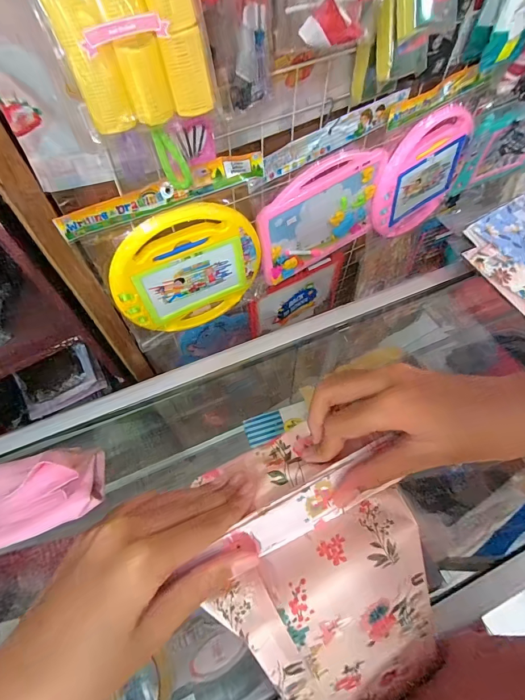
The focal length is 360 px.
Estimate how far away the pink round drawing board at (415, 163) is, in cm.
80.9
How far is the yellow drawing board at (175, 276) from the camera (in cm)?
67.9
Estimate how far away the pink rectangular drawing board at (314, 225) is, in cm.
74.3
